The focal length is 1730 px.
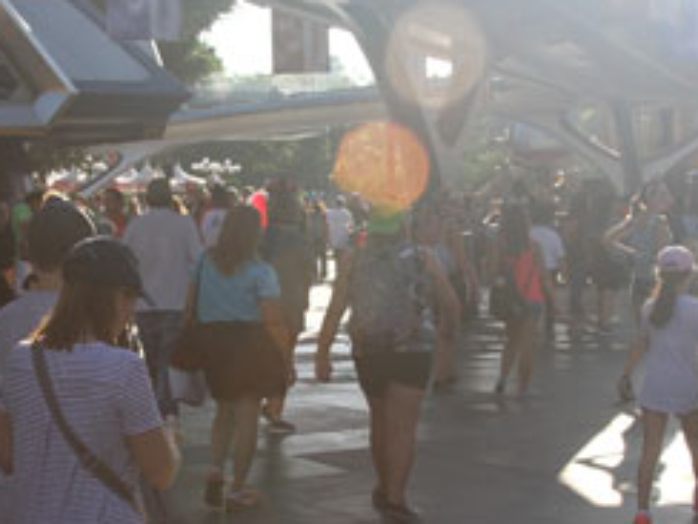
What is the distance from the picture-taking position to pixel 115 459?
4210 millimetres

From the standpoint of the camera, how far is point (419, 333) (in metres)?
9.25

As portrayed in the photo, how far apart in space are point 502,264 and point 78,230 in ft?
36.1

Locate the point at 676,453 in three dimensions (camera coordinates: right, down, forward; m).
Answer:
(2.29, 1.34, 12.13)

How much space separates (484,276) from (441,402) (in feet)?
34.1

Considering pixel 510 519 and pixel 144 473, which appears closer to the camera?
pixel 144 473

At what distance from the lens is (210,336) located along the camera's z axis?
9.68 m

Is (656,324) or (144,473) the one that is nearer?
(144,473)

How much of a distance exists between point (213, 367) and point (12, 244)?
231 centimetres

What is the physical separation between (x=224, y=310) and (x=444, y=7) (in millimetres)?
18598

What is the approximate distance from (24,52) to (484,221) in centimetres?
888

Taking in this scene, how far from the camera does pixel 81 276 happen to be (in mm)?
4279

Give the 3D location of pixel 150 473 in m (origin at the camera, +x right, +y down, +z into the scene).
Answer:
(-0.49, 0.52, 4.20)

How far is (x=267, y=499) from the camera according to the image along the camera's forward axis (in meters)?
10.1

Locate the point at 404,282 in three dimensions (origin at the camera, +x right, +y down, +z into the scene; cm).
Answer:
(30, 11, 925)

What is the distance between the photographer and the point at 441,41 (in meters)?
32.3

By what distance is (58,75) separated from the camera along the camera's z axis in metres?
30.9

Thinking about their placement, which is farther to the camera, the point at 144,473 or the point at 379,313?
the point at 379,313

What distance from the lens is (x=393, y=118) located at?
29.8 meters

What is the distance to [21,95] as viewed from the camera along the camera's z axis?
31468 millimetres

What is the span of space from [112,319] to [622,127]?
74.6 m
